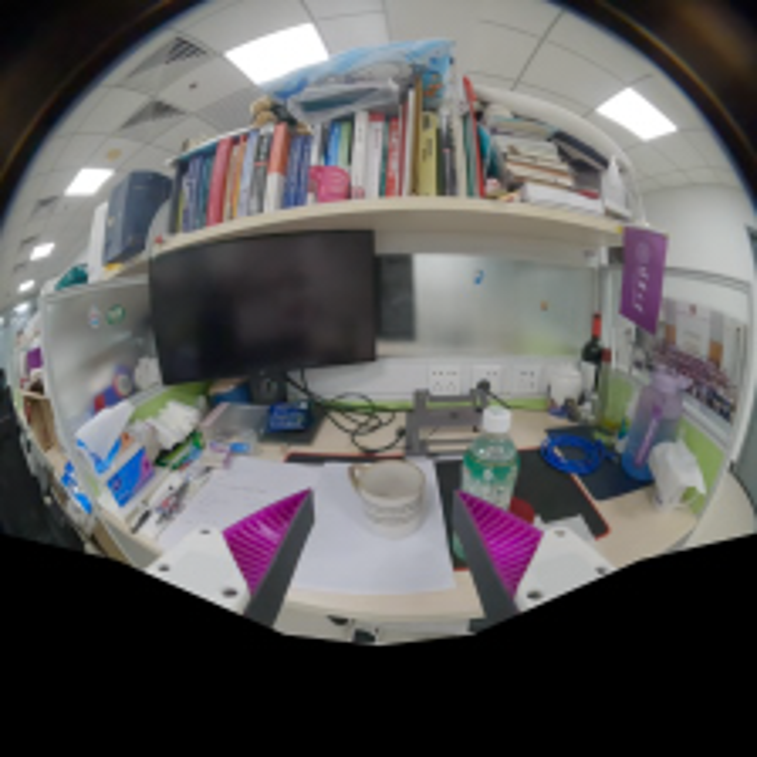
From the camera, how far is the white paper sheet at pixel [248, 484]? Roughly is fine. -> That's 19 inches.
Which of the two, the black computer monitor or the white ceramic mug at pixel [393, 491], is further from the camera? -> The more distant is the black computer monitor.
